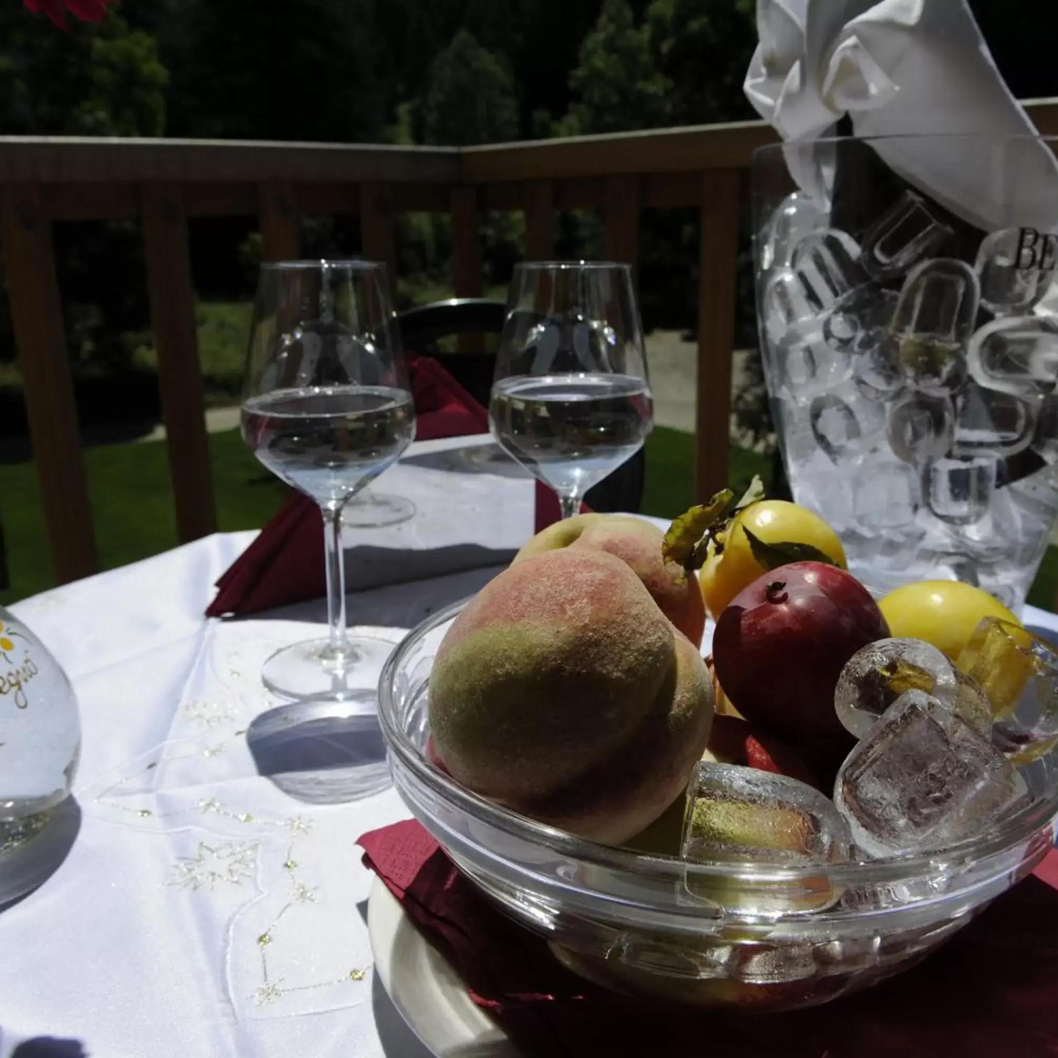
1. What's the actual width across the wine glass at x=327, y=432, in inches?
3.0 inches
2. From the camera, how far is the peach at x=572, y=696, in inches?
14.1 inches
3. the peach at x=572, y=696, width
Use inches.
2.9 inches
